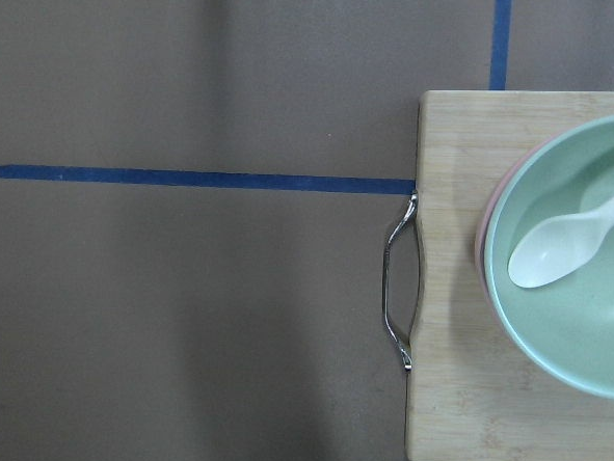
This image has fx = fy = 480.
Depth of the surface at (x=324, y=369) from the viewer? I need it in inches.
13.0 in
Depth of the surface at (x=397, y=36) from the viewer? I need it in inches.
12.1 in
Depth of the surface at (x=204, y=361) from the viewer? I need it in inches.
13.1 in
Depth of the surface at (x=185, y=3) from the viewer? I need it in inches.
12.4 in
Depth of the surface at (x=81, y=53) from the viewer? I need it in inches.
12.6 in
